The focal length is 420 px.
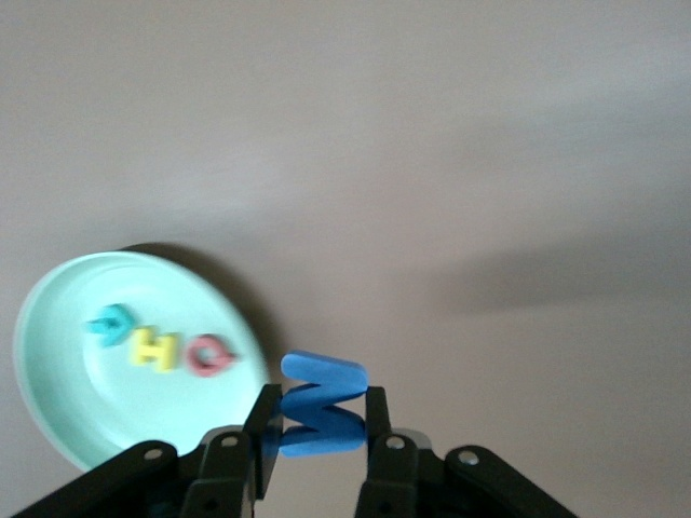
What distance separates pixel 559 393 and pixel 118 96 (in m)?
0.374

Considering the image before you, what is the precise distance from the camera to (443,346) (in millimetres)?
296

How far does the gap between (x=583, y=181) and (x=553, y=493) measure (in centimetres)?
22.8

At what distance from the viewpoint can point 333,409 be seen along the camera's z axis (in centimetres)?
14.9

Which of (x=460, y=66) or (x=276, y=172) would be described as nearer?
(x=460, y=66)

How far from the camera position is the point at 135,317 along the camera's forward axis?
321mm

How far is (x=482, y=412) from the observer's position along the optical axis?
30.3 cm

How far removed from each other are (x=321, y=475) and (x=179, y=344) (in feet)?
0.502

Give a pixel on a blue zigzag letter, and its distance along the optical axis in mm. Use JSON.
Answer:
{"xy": [321, 405], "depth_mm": 146}

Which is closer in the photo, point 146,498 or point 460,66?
point 146,498

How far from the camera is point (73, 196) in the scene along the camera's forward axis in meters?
0.313

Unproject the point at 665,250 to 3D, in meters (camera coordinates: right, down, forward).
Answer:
(0.200, -0.008, 0.262)

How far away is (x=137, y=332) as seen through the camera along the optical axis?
1.038 feet

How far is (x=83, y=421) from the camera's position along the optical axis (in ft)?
1.127

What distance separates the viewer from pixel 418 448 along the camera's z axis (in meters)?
0.120

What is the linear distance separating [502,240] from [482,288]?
3.5 cm

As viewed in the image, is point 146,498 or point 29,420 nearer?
point 146,498

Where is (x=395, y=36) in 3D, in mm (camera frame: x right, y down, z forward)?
(29, -141, 258)
